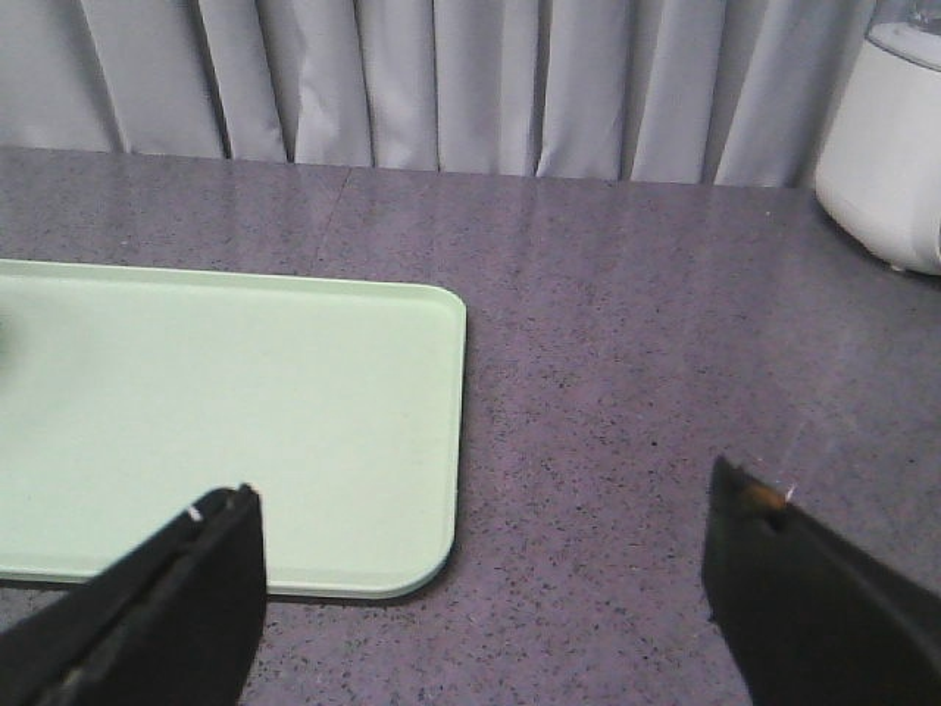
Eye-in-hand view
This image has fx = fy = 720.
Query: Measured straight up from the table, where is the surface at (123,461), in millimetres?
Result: ~0 millimetres
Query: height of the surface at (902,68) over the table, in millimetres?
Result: ~155 millimetres
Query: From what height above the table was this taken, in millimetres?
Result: ~280 millimetres
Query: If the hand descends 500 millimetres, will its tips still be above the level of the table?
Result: no
